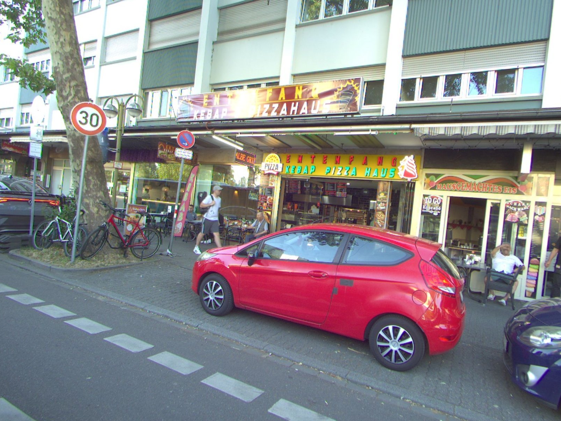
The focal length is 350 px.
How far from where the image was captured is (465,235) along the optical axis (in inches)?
512

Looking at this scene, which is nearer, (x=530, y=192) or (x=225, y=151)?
(x=530, y=192)

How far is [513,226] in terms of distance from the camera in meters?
8.00

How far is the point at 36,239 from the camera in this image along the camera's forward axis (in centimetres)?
777

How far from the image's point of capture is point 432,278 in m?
3.68

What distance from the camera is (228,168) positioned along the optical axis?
1414cm

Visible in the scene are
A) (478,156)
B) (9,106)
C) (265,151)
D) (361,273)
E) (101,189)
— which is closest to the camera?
(361,273)

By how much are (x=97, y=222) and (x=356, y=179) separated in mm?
6673

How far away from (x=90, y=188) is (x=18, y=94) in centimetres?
1829

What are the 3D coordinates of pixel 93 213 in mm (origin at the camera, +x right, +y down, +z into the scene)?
(-3896, 52, 7286)

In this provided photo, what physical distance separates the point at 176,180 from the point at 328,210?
1084 centimetres

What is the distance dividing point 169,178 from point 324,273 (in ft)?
64.9

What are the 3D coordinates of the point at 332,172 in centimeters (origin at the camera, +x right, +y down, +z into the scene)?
(156, -108, 1024)

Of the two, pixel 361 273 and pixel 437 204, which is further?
pixel 437 204

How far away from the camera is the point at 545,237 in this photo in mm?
7651

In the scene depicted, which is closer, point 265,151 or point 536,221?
point 536,221

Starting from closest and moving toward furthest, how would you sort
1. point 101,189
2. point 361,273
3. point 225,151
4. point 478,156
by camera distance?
point 361,273 < point 101,189 < point 478,156 < point 225,151

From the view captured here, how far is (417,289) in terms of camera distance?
12.0 feet

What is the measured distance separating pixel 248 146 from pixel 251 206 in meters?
4.98

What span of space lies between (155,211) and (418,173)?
1086cm

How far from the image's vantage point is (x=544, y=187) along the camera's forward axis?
7.71 metres

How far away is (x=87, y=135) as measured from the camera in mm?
6583

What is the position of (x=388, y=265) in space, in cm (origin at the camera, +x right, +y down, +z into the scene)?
(122, 60, 386)
